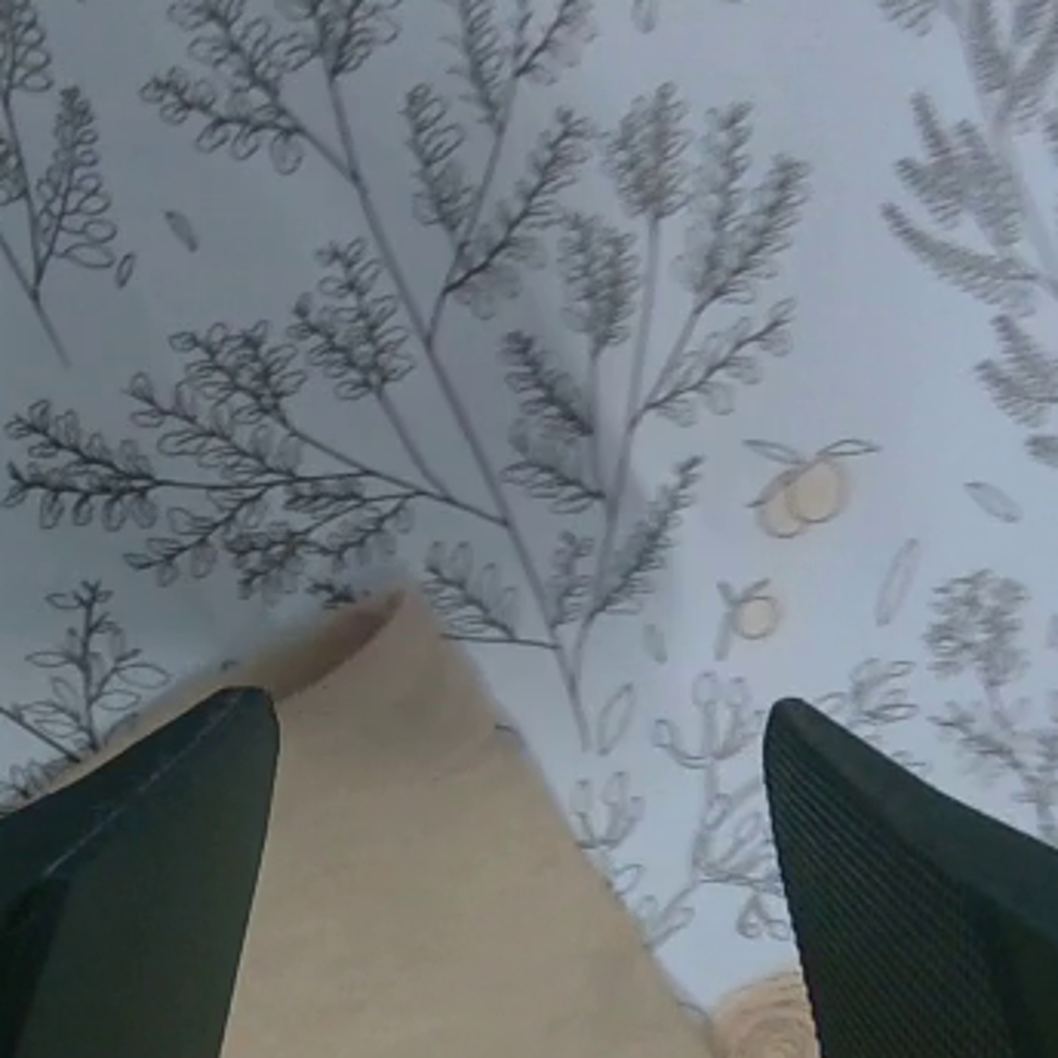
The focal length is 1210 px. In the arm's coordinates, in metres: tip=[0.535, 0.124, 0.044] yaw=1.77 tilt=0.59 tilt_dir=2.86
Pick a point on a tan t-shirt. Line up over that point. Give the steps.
Tan t-shirt: pixel (395, 1028)
Spot straight below the gripper: (466, 653)
Error right in the image ~ -0.012 m
Error up in the image ~ -0.065 m
Image right, in the arm's axes = (cos(yaw), sin(yaw)) = (cos(1.77), sin(1.77)) = (-0.198, 0.980)
Image up, in the arm's axes = (-sin(yaw), cos(yaw)) = (-0.980, -0.198)
Move = error right * image right + error up * image up = -0.012 * (-0.198, 0.980) + (-0.065) * (-0.980, -0.198) = (0.066, 0.001) m
Target = tip + move = (0.535, 0.124) + (0.066, 0.001) = (0.601, 0.125) m
Distance to move = sqrt(0.066**2 + 0.001**2) = 0.066 m
Already lined up (within 0.02 m)? 0.066 >= 0.02, so no
